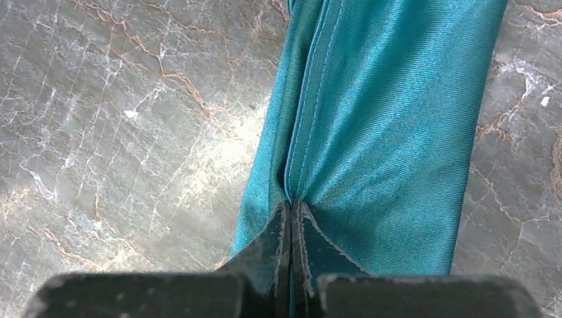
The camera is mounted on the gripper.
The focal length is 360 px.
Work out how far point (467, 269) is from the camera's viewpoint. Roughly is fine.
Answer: 140 millimeters
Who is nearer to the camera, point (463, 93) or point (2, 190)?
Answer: Point (463, 93)
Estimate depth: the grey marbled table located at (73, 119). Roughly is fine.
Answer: 183 millimeters
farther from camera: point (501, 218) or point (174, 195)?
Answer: Point (174, 195)
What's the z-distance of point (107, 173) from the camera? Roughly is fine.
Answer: 180 millimeters
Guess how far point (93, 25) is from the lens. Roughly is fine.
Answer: 178 millimeters
